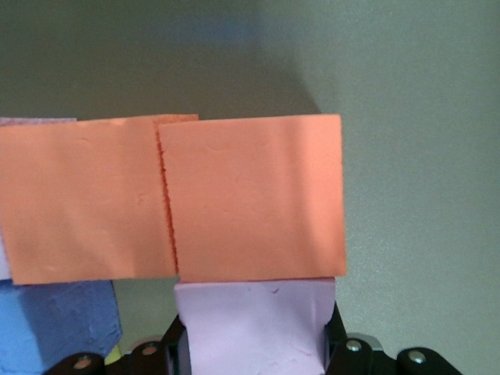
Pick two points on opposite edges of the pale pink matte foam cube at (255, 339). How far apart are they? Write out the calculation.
Physical size: about 5.1 cm
Endpoints: (188, 341), (325, 338)
Size in the image = sqrt((325 - 188)^2 + (341 - 338)^2) = 137 px
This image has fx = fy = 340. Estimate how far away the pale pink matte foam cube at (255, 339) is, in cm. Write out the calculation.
Distance from the camera = focal length * physical size / size in the image = 340 * 5.1 / 137 = 12.7 cm
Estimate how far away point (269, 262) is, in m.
0.126
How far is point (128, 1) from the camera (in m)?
0.161
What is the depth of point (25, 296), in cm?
12.8
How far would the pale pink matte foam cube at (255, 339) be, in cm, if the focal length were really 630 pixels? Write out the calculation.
Distance from the camera = focal length * physical size / size in the image = 630 * 5.1 / 137 = 23.5 cm
